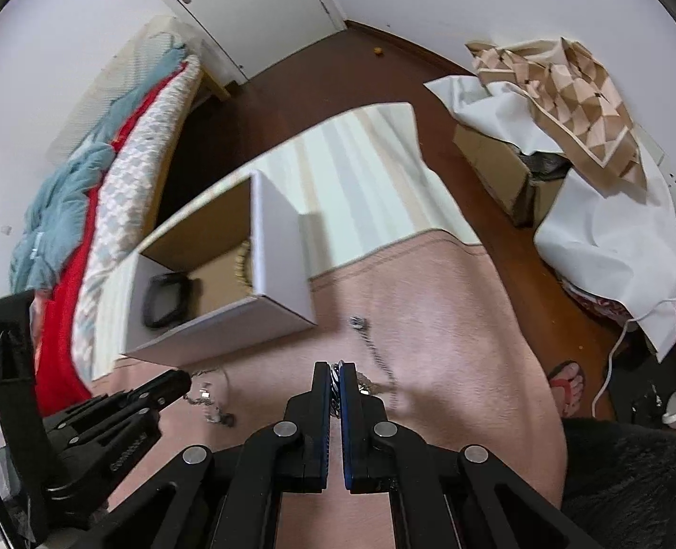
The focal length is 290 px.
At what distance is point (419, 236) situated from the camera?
221 mm

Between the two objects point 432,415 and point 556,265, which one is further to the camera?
point 556,265

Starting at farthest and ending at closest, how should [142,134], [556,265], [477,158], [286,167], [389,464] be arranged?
[142,134] → [477,158] → [556,265] → [286,167] → [389,464]

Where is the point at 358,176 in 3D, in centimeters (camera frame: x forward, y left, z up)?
(27.5, -2.0, 9.6)

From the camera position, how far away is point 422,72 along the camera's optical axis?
1040mm

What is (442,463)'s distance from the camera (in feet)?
0.20

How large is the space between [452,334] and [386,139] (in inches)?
8.66

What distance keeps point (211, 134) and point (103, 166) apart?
102.7 cm

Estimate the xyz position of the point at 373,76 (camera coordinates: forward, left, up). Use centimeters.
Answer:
(115.5, -17.2, 95.3)

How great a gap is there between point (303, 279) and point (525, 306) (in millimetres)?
537

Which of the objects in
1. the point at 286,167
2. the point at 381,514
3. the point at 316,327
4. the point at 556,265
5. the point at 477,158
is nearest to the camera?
the point at 381,514

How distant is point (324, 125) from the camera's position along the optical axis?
339 millimetres

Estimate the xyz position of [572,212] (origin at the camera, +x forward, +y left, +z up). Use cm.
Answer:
(42.7, -45.8, 13.2)

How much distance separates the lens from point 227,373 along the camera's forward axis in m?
0.24

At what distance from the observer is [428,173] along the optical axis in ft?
0.98

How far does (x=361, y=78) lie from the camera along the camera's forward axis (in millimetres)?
1182

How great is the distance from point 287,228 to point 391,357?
13.2 cm

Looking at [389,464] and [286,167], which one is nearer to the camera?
[389,464]

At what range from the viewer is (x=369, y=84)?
112.8 centimetres

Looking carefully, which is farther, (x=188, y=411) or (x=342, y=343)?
(x=188, y=411)

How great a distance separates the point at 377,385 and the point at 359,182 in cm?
18.4

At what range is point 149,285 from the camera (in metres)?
0.27

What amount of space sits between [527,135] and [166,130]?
1112mm
